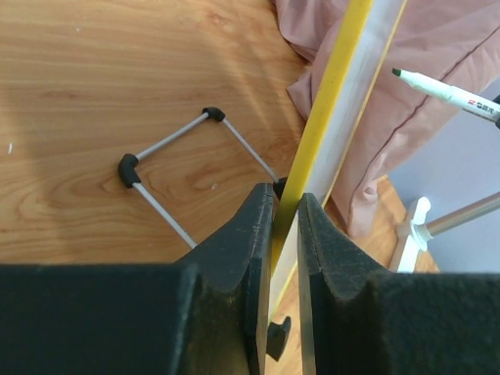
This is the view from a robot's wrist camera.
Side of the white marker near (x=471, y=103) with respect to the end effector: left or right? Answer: Right.
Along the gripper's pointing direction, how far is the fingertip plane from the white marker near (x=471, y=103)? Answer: About 7.8 centimeters, forward only.
